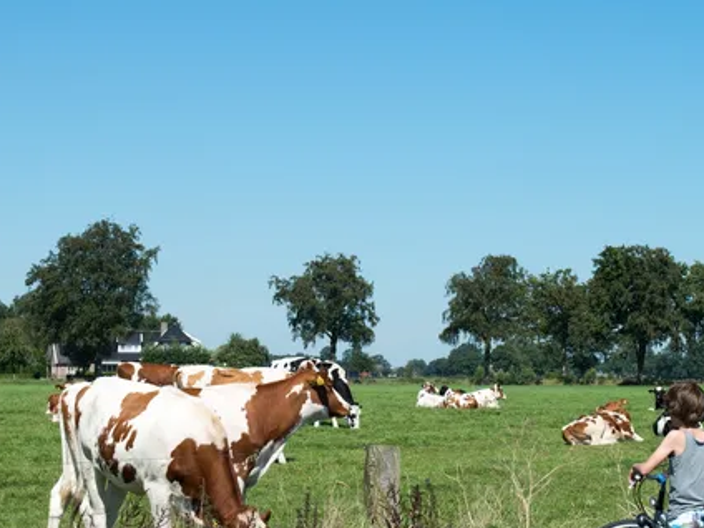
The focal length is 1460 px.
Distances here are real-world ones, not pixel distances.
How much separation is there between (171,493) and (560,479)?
47.4 feet

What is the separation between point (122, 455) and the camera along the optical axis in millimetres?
12182

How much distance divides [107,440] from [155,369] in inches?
829

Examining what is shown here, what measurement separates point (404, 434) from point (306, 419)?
18249mm

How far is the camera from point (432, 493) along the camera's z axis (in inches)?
440

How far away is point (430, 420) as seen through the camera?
41736 millimetres

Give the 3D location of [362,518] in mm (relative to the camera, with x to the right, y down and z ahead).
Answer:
(84, 2054, 11781)

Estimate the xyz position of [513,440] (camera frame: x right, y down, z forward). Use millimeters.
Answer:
(3704, 4093, 34169)

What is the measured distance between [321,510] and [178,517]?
2358mm

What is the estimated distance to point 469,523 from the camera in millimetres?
11559

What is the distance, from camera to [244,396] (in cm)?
1592

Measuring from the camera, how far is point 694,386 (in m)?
10.4

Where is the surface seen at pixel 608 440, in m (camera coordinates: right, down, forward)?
(6.23, 4.35, 36.49)

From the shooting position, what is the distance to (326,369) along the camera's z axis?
69.0 ft

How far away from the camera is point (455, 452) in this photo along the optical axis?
1171 inches

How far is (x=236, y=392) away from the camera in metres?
16.0

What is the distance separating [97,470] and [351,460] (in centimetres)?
1400
